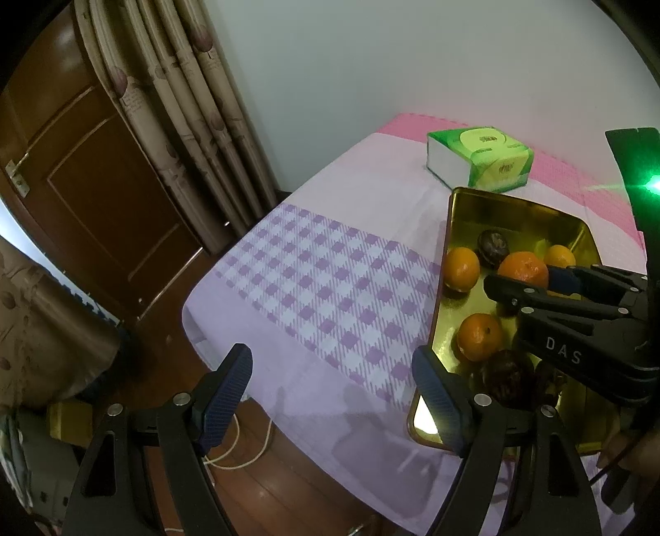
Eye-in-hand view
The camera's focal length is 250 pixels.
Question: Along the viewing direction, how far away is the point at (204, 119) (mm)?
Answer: 727

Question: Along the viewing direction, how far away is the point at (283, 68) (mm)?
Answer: 562

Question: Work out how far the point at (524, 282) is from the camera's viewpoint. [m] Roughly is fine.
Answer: 0.13

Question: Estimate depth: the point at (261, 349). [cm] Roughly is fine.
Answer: 23

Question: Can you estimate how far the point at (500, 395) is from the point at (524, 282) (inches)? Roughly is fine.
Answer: 3

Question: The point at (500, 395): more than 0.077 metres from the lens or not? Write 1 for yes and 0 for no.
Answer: 1

